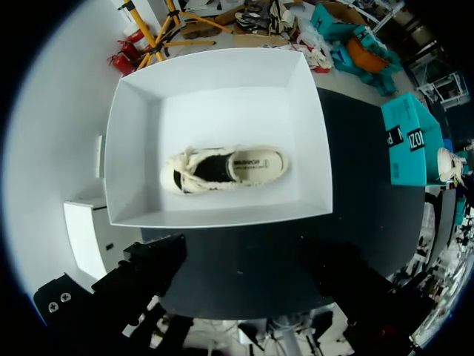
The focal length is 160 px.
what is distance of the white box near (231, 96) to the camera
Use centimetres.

The estimated depth of the white box near (231, 96) from the camera is 33.9 cm.

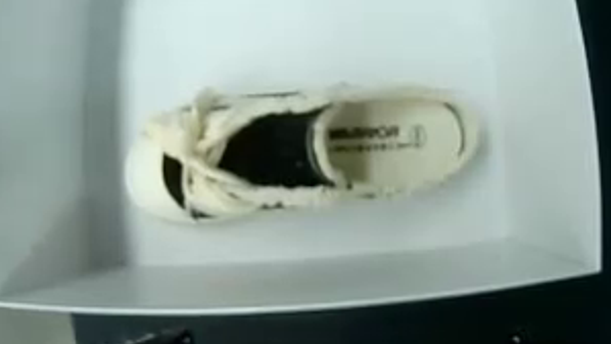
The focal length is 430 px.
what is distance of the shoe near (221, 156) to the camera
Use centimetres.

The estimated depth of the shoe near (221, 156) from the camera is 27.9 cm.

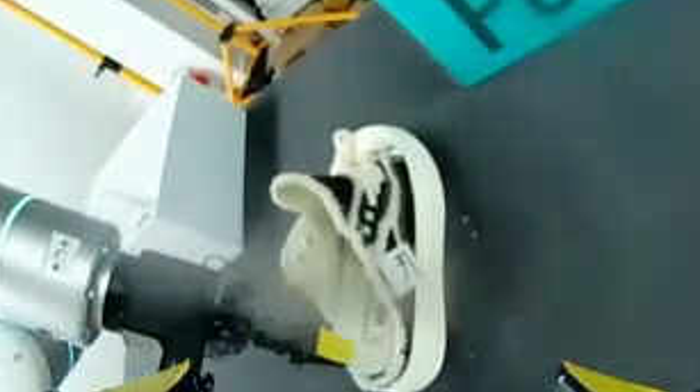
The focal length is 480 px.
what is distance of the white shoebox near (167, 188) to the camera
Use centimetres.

The estimated depth of the white shoebox near (167, 188) from the camera is 58.7 cm.

